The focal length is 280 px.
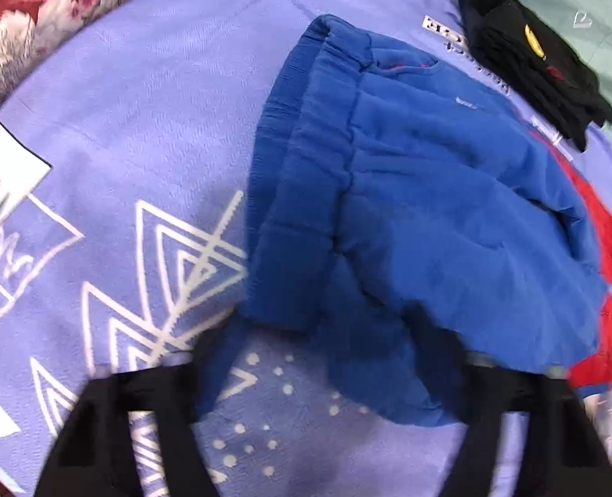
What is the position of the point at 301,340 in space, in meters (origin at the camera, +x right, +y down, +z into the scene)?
(-0.003, 0.043, 0.127)

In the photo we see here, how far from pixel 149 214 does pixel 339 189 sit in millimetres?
97

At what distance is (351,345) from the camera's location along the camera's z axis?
12.3 centimetres

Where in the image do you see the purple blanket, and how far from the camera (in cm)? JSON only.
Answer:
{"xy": [115, 135], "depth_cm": 12.8}

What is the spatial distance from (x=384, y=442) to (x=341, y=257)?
3.88 inches

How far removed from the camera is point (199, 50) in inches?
6.15

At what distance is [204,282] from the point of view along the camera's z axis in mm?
126

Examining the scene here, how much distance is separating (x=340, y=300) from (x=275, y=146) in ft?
0.263

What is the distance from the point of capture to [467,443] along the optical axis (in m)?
0.044

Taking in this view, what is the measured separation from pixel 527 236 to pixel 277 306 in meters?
0.182

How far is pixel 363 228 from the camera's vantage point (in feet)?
0.417

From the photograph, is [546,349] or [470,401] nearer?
[470,401]

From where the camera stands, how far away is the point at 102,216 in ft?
0.384

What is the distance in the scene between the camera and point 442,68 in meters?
0.179

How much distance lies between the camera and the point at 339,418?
0.117 meters

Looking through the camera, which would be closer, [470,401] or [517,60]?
[470,401]

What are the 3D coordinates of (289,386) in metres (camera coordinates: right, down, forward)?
(-0.008, 0.064, 0.118)
